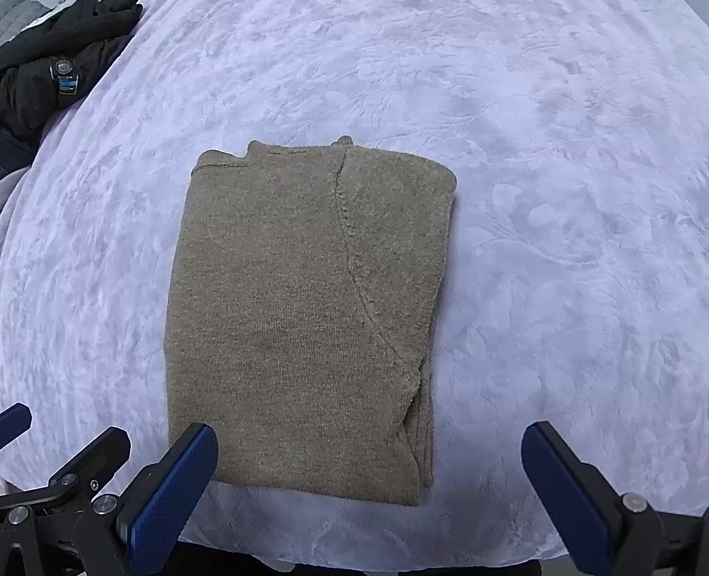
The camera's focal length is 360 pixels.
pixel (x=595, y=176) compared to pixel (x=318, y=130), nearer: Pixel (x=595, y=176)
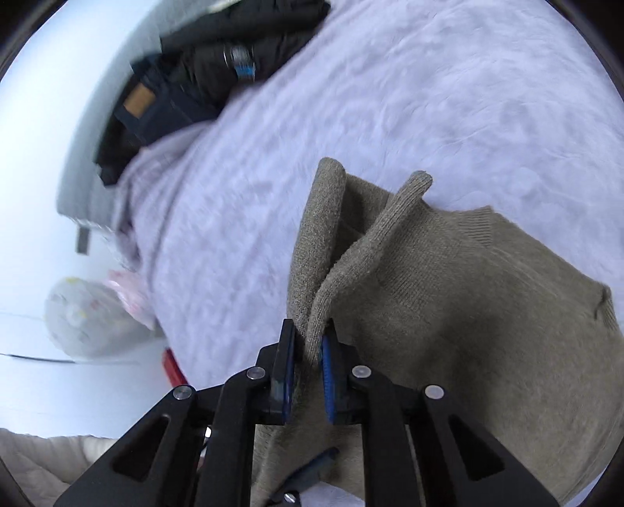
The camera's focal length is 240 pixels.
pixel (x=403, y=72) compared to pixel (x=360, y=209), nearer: Pixel (x=360, y=209)
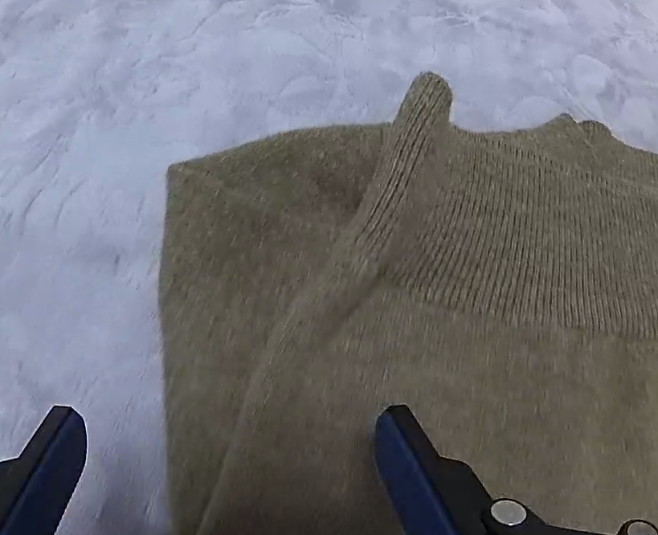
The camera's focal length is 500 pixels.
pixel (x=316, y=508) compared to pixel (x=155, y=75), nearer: Pixel (x=316, y=508)
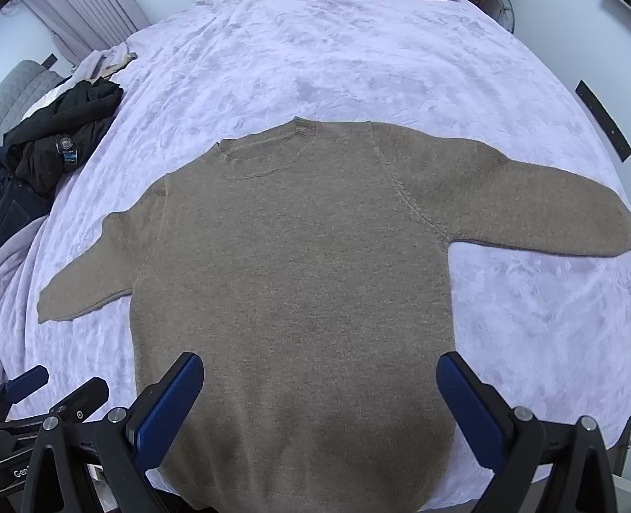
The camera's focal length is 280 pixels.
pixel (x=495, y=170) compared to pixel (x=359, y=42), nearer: Pixel (x=495, y=170)
